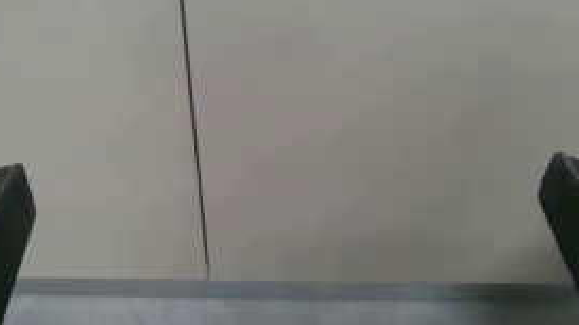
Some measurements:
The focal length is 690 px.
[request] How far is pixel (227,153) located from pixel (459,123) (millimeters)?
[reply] 205 millimeters.
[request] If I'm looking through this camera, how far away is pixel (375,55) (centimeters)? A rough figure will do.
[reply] 55 centimeters.
